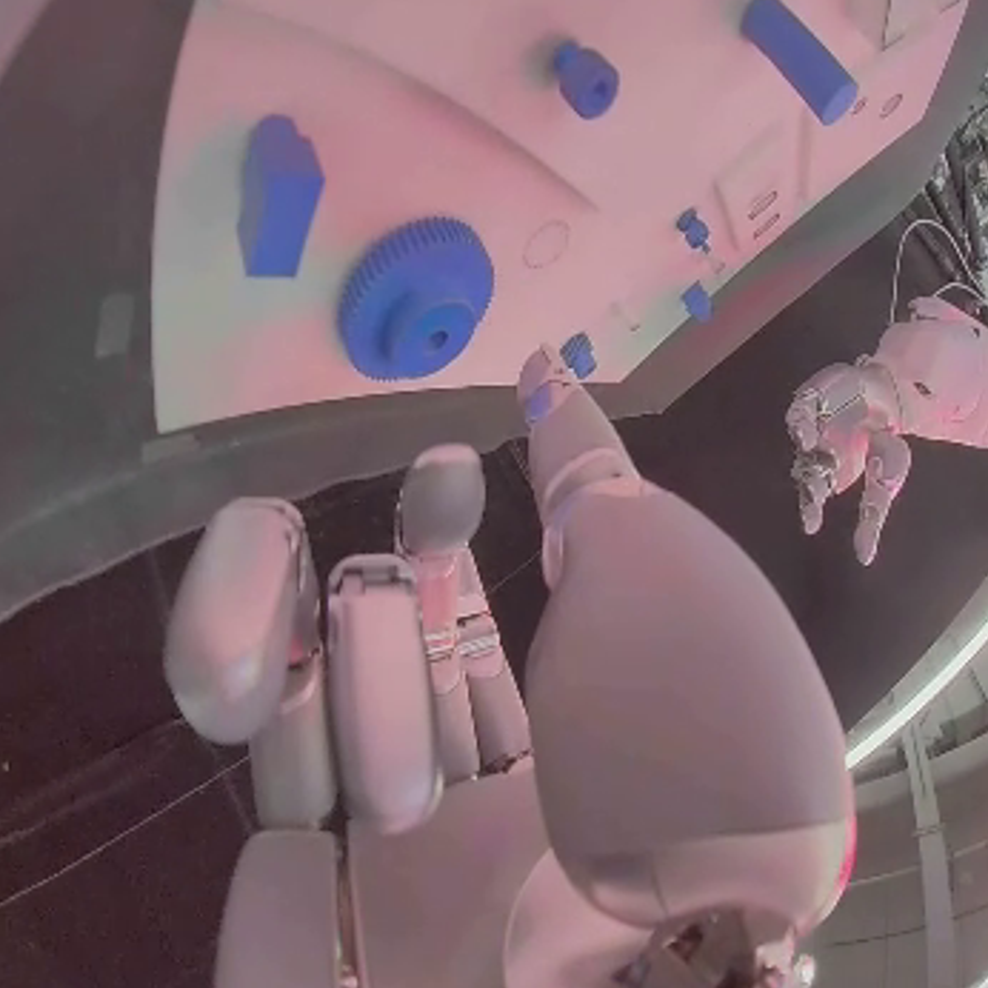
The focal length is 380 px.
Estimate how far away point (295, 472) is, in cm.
18.8
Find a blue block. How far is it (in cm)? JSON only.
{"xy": [278, 192], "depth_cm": 5.1}
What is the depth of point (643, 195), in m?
0.15
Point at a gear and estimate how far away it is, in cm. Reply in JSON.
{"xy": [421, 298], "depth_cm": 11.7}
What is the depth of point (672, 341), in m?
0.39
